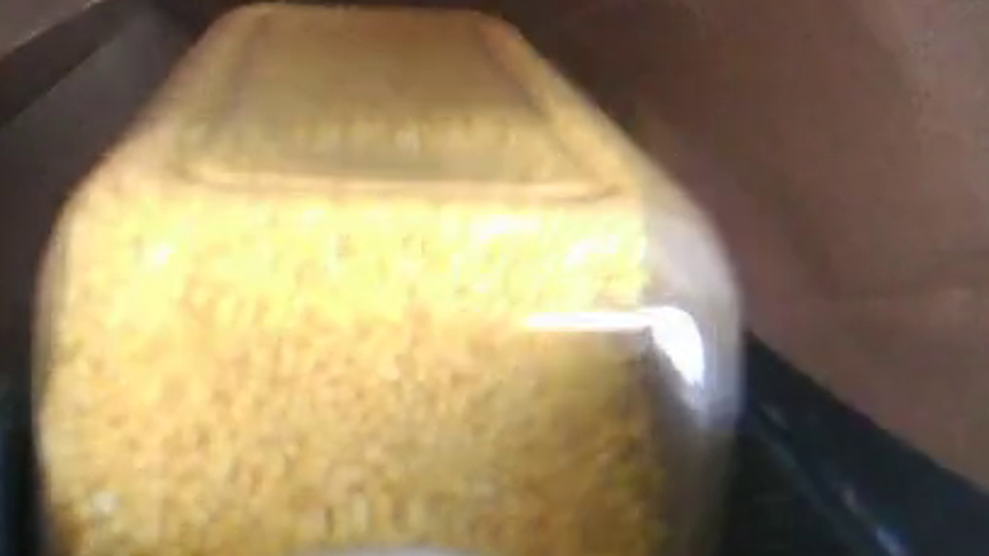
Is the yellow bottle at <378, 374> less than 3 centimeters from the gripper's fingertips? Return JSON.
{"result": false}

